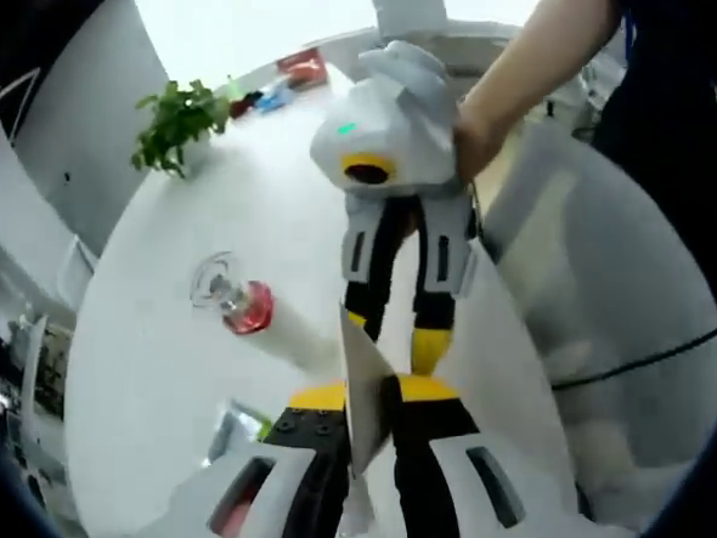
What's the straight distance from the spot at pixel 366,474 over to the potted plant at 179,122? Use m.

The spot at pixel 366,474 and the potted plant at 179,122 sit about 0.902 m from each other.

what depth is the spot at pixel 366,474 at
Use m.

Measured from the camera, the spot at pixel 366,474 is 0.193 m away.

Which of the potted plant at 179,122 and the spot at pixel 315,220 is at the front, depth-wise?

Between the potted plant at 179,122 and the spot at pixel 315,220, the one more in the foreground is the spot at pixel 315,220.

Which is more close to camera, the spot at pixel 372,100 or the spot at pixel 383,459?

Looking at the spot at pixel 372,100 and the spot at pixel 383,459, the camera sits closer to the spot at pixel 372,100.

Which is farther from the spot the photo was taken from, the spot at pixel 489,313 or the spot at pixel 440,276?

Between the spot at pixel 489,313 and the spot at pixel 440,276, the one lying at greater depth is the spot at pixel 489,313.

I want to know how far the spot at pixel 485,128 is from the camera. Use m.

Measured from the camera, the spot at pixel 485,128 is 0.146 m away.

Estimate the distance that separates the spot at pixel 489,313 and the spot at pixel 315,220. Use m.

The straight-line distance between the spot at pixel 489,313 and the spot at pixel 315,220 is 0.288 m.

Work out how far the spot at pixel 440,276 is from the spot at pixel 383,459. Use m.

The segment joining the spot at pixel 440,276 and the spot at pixel 383,459 has a length of 0.188 m.

